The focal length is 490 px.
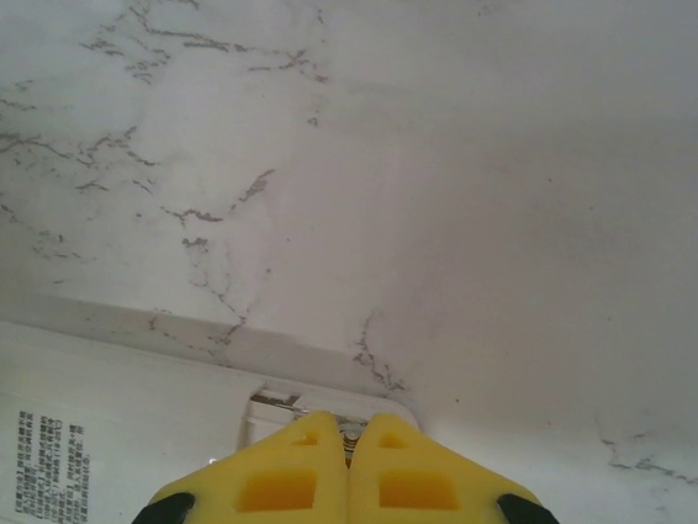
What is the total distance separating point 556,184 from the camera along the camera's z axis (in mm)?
100

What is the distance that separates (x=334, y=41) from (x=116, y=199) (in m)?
0.07

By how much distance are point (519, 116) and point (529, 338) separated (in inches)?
1.84

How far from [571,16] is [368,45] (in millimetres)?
42

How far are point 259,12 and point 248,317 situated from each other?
73mm

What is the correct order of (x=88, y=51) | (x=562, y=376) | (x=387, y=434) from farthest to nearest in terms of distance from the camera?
(x=88, y=51), (x=562, y=376), (x=387, y=434)

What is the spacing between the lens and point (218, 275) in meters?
0.12

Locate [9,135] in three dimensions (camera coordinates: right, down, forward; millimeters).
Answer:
(-94, -35, 132)

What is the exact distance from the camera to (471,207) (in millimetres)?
104

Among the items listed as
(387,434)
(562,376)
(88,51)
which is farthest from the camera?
(88,51)

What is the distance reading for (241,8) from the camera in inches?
4.49

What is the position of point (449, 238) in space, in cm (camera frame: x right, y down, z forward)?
(2.2, -0.5, 10.6)

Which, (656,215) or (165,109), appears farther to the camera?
(165,109)

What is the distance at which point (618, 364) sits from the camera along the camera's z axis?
100mm

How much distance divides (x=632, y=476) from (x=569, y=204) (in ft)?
0.19

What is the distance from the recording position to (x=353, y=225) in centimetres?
11.1

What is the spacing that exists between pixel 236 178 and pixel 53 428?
0.07 m

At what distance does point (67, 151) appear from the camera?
5.04 inches

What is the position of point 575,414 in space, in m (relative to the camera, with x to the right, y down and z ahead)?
(0.048, 0.032, 0.102)

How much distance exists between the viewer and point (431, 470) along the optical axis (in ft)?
0.23

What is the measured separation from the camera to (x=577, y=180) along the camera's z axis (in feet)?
0.33

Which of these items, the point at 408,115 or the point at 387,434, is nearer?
the point at 387,434
